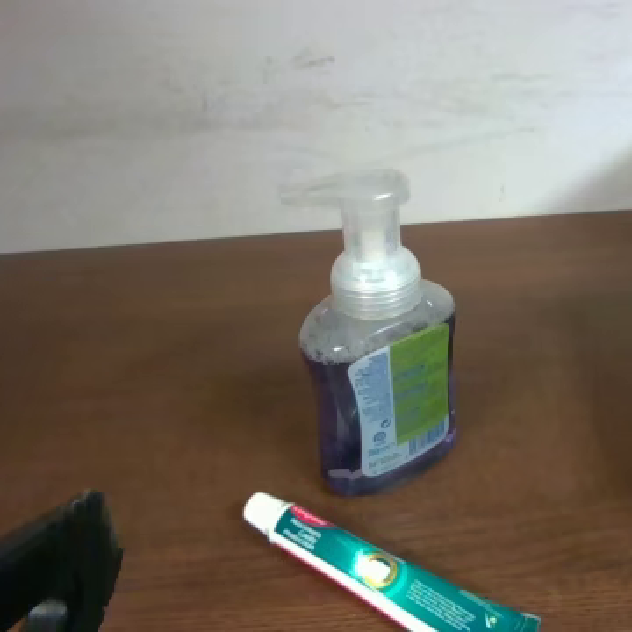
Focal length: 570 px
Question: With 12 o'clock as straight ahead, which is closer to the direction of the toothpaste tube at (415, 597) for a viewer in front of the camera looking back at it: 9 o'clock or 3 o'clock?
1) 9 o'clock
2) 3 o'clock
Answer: 1

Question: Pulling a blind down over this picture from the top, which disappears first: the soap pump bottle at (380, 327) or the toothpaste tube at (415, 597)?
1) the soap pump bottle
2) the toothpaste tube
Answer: 1

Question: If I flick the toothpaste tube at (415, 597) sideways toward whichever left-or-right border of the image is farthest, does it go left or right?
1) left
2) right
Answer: 1

